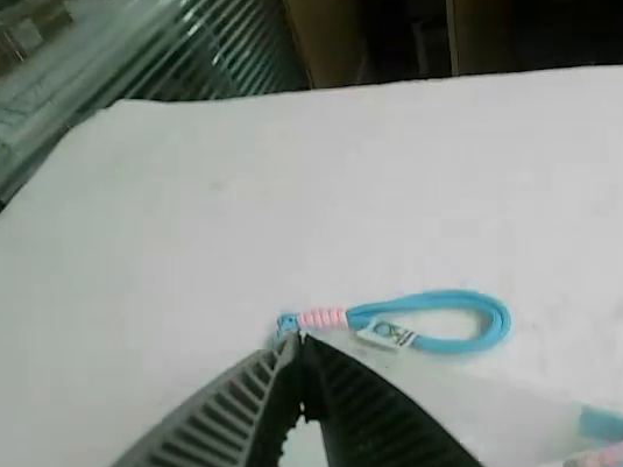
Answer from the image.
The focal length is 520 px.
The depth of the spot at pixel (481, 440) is 24cm.
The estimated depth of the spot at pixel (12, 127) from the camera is 64cm.
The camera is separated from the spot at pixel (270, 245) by 39cm.
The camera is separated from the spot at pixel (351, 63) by 141cm.
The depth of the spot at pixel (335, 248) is 37cm.
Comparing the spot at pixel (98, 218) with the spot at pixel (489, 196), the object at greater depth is the spot at pixel (98, 218).
